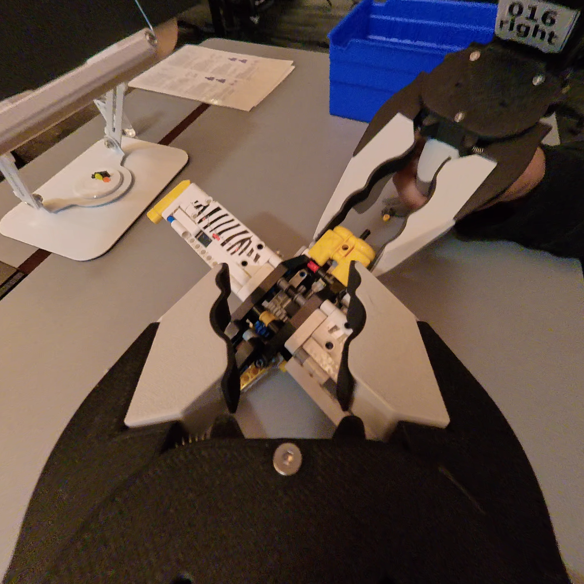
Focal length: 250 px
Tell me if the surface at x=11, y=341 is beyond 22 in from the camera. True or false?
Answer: False
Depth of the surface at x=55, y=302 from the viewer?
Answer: 10.4 in
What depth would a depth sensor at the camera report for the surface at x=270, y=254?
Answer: 6.6 in
